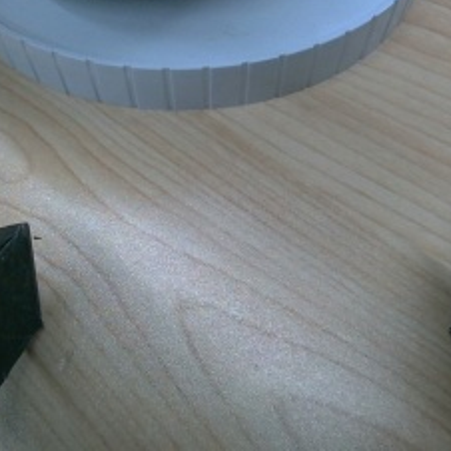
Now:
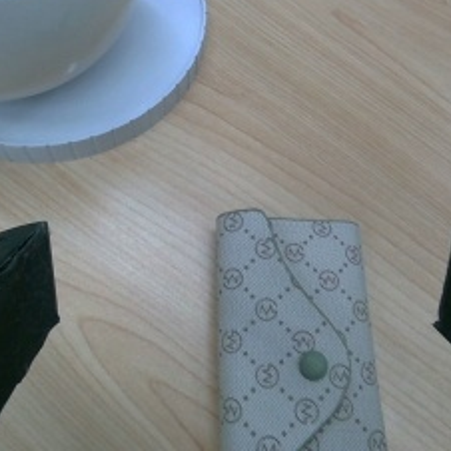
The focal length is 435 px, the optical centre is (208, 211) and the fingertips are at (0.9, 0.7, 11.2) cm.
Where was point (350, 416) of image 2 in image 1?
out of view
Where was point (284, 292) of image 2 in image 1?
out of view
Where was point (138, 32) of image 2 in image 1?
out of view
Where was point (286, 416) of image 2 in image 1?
out of view
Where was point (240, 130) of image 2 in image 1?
out of view
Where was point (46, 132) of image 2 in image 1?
[194, 53]
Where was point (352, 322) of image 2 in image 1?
out of view
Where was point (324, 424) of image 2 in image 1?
out of view
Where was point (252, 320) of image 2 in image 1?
out of view
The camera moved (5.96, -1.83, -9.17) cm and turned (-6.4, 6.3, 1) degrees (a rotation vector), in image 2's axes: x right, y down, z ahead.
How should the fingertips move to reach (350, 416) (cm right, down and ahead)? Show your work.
Match in image 1: out of view, so can't triangulate
Estimated depth: about 15.9 cm
Right of the camera = (x - centre x) * depth / focal length = (350 - 208) * 15.9 / 435 = 5.2 cm
Down from the camera = (y - centre y) * depth / focal length = (416 - 211) * 15.9 / 435 = 7.5 cm
From the fingertips = (right, down, depth) - fingertips = (5.2, 7.5, 15.9) - (0.9, 0.7, 11.2) = (4.3, 6.8, 4.7) cm
Would the fingertips close on that exact spot? no
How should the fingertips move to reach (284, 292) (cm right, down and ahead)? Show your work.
Match in image 1: out of view, so can't triangulate
Estimated depth: about 16.9 cm
Right of the camera = (x - centre x) * depth / focal length = (284 - 208) * 16.9 / 435 = 3.0 cm
Down from the camera = (y - centre y) * depth / focal length = (292 - 211) * 16.9 / 435 = 3.1 cm
From the fingertips = (right, down, depth) - fingertips = (3.0, 3.1, 16.9) - (0.9, 0.7, 11.2) = (2.1, 2.4, 5.7) cm
Would the fingertips close on that exact spot? no
